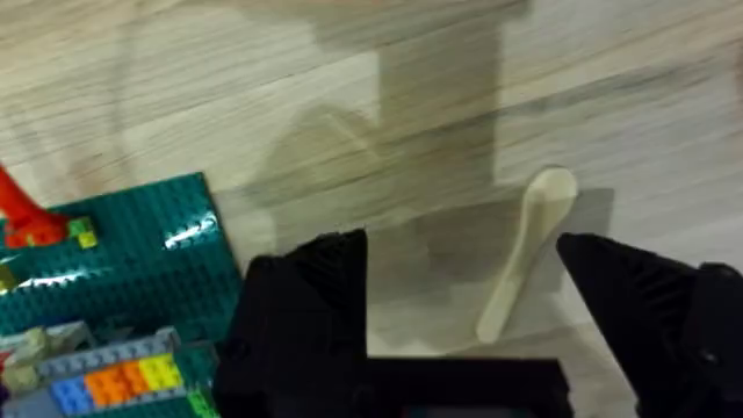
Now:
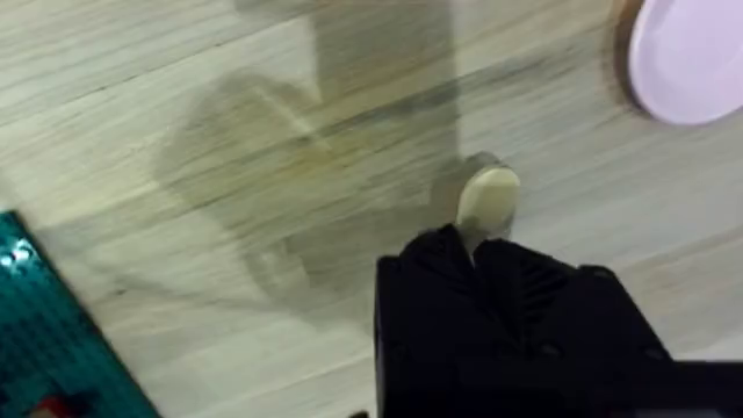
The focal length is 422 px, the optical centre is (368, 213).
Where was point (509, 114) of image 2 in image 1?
[639, 118]
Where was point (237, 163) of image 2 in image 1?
[386, 146]
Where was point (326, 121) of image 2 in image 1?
[468, 114]
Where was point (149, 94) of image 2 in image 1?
[325, 83]
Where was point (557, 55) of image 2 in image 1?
[693, 65]
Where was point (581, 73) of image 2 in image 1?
[715, 83]
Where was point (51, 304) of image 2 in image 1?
[215, 257]
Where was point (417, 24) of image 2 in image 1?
[561, 33]
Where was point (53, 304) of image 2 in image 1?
[216, 257]
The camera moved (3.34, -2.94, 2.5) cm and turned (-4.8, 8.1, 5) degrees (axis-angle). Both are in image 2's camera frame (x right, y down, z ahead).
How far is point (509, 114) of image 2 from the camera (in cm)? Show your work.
Match in image 1: (639, 118)
Lens distortion: small
With the camera's turn undone = (639, 118) rotated by (4.8, -8.1, -5) degrees = (556, 69)
Shift in x = 556 - 509 = 47 px
Pixels from centre = 556 - 368 = 188 px
Depth = (focal length * move right - pixels from centre * move ahead) / shift = (422 * 3.34 - 188 * 2.5) / 47 = (1409.48 - 470) / 47 = 939.48 / 47 = 20.0 cm
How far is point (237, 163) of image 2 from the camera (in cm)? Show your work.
Match in image 1: (386, 146)
Lens distortion: small
With the camera's turn undone = (386, 146) rotated by (4.8, -8.1, -5) degrees = (318, 110)
Shift in x = 318 - 237 = 81 px
Pixels from centre = 318 - 368 = -50 px
Depth = (focal length * move right - pixels from centre * move ahead) / shift = (422 * 3.34 - (-50) * 2.5) / 81 = (1409.48 - (-125)) / 81 = 1534.48 / 81 = 18.9 cm
